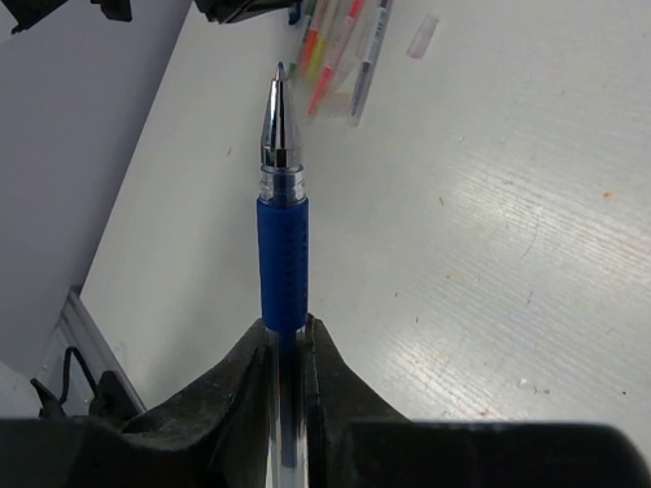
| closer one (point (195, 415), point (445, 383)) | point (195, 415) |
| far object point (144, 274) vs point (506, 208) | point (144, 274) |
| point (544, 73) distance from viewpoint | 0.342 m |
